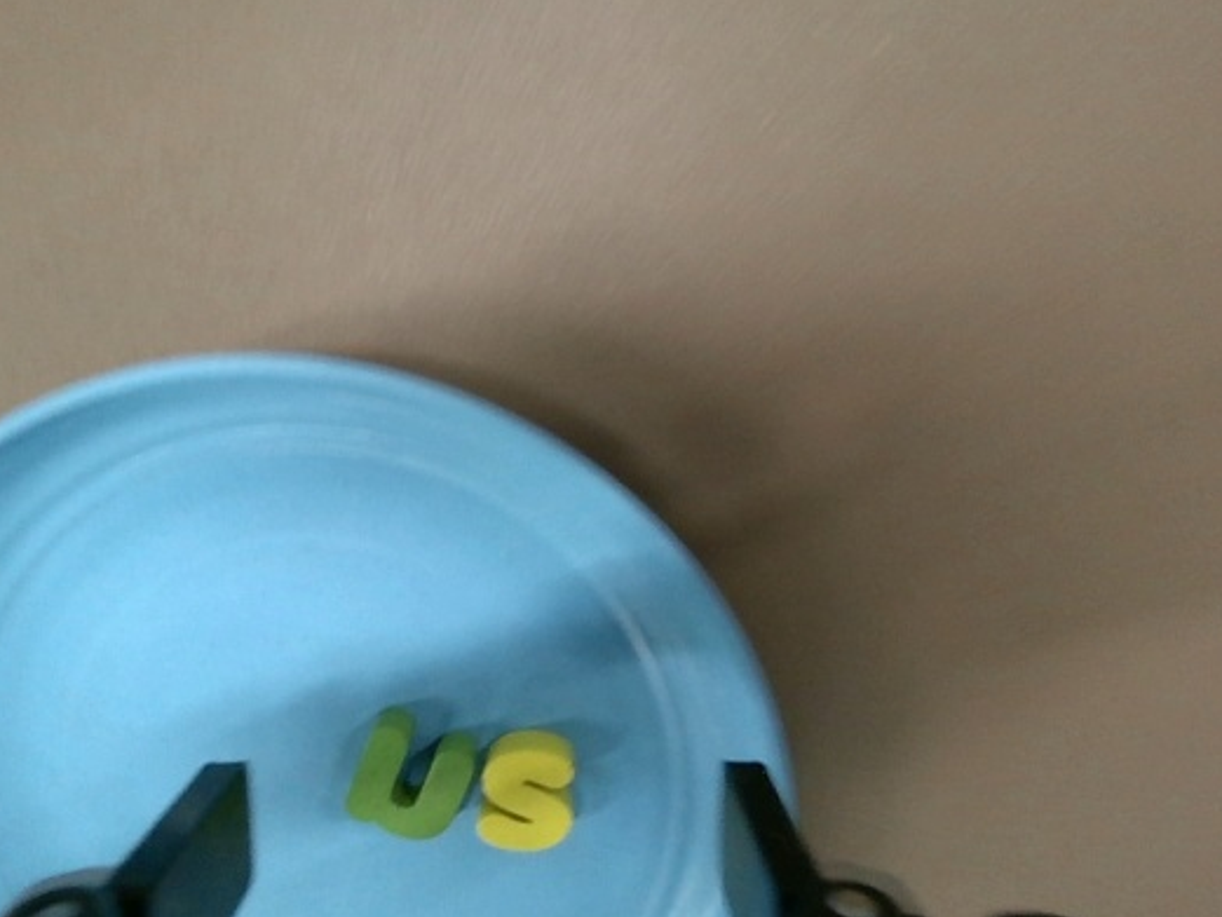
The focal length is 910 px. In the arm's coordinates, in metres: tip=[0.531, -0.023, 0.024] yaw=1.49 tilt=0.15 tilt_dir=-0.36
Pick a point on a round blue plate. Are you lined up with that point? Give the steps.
Round blue plate: at (69, 601)
Going straight down, the gripper lands at: (500, 712)
Offset right in the image ≈ -0.089 m
Offset up in the image ≈ 0.025 m
Image right, in the arm's axes = (cos(yaw), sin(yaw)) = (cos(1.49), sin(1.49)) = (0.081, 0.997)
Image up, in the arm's axes = (-sin(yaw), cos(yaw)) = (-0.997, 0.081)
Move = offset right · image right + offset up · image up = -0.089 · (0.081, 0.997) + 0.025 · (-0.997, 0.081) = (-0.032, -0.087) m
New position = tip + move = (0.531, -0.023) + (-0.032, -0.087) = (0.499, -0.110) m
Distance to move = √((-0.032)² + (-0.087)²) = 0.093 m
Lined up (within 0.02 m)? 0.093 ≥ 0.02, so no
